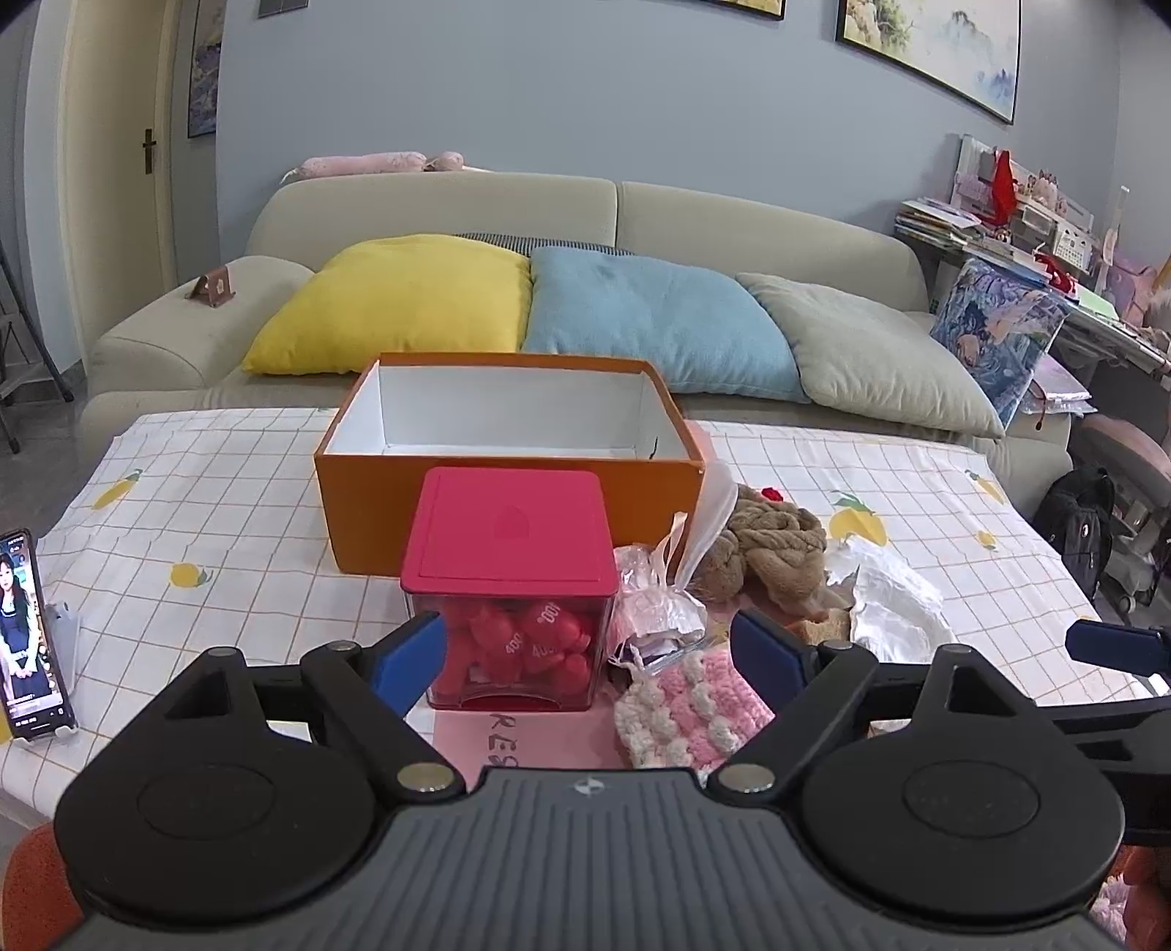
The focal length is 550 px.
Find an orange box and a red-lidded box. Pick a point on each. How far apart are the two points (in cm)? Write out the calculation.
Orange box: pixel (607, 418), depth: about 60.0 cm
Red-lidded box: pixel (510, 553), depth: about 30.3 cm
Offset across the image: about 13.2 cm
Depth offset = 60.0 - 30.3 = 29.7 cm
Straight-line distance = sqrt(offset across the image^2 + depth offset^2) = sqrt(13.2^2 + 29.7^2) = 32.5 cm
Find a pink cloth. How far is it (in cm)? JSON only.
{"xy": [689, 715], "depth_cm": 28.9}
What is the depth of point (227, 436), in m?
0.575
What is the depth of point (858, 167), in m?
1.328
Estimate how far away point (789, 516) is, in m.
0.453
